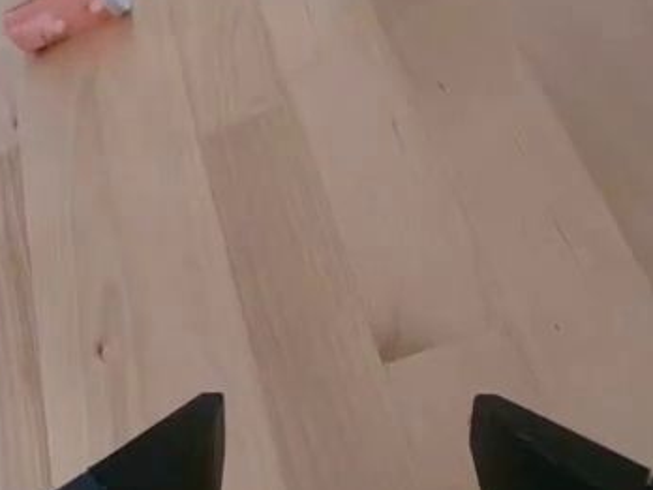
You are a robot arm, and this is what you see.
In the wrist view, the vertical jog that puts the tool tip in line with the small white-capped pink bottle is 92 millimetres up.
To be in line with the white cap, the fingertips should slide 104 millimetres left.
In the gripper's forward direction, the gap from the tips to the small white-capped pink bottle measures 257 millimetres.
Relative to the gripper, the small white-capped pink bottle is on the left.
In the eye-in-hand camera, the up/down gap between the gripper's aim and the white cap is 95 millimetres up.
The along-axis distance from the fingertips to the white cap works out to 256 millimetres.
